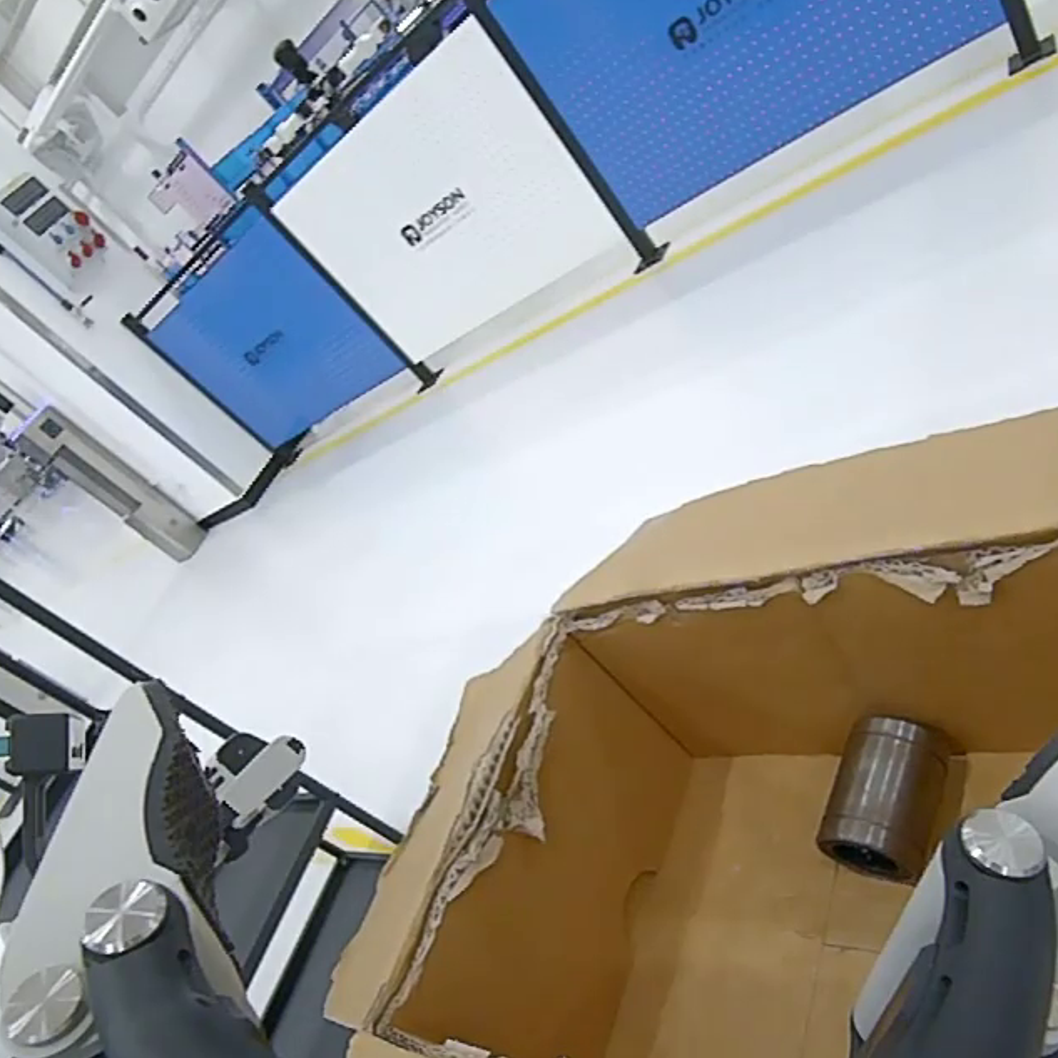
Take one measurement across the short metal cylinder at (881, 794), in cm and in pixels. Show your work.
Physical size ≈ 5.3 cm
Endpoints: (834, 779), (936, 812)
Size in the image = √((936 - 834)² + (812 - 779)²) = 107 px
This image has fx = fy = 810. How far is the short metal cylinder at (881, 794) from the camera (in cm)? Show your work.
Depth = focal length × physical size / size in the image = 810 × 5.3 / 107 = 40.1 cm
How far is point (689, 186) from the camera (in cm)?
289.7
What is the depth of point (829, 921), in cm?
41.8
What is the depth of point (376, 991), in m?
0.357
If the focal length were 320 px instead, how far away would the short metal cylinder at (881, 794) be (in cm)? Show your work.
Depth = focal length × physical size / size in the image = 320 × 5.3 / 107 = 15.9 cm
